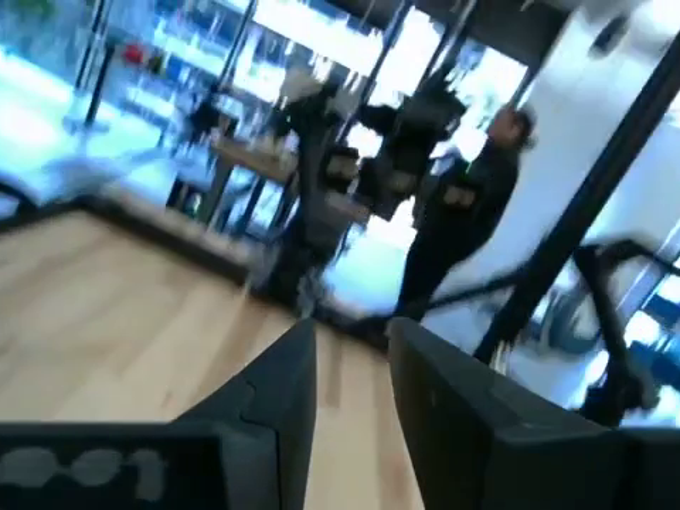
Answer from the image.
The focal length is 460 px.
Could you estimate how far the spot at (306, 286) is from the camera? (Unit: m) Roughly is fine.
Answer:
I'd say 0.76 meters.
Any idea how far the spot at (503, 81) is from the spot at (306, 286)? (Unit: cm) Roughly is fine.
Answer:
Looks like 353 centimeters.
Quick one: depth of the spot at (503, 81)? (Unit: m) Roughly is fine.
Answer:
It's about 3.69 meters away.
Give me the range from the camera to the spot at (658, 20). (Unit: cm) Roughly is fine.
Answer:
Approximately 329 centimeters.
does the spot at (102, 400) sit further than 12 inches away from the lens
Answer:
yes
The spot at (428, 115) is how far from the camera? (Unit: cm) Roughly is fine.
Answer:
Roughly 51 centimeters.
